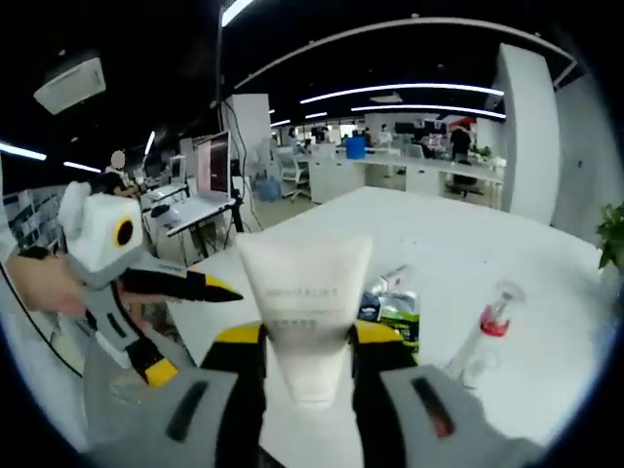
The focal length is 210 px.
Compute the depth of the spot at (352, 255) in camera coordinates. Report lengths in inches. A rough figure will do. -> Looks like 3 inches.
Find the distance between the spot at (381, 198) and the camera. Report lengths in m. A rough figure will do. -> Somewhere near 0.97 metres.
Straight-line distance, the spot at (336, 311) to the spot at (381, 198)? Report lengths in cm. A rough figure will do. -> approx 96 centimetres
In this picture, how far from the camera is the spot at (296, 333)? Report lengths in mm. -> 99 millimetres or so.
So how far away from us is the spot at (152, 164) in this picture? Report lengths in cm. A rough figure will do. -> The camera is 390 centimetres from the spot at (152, 164).
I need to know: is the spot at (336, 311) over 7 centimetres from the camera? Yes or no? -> Yes
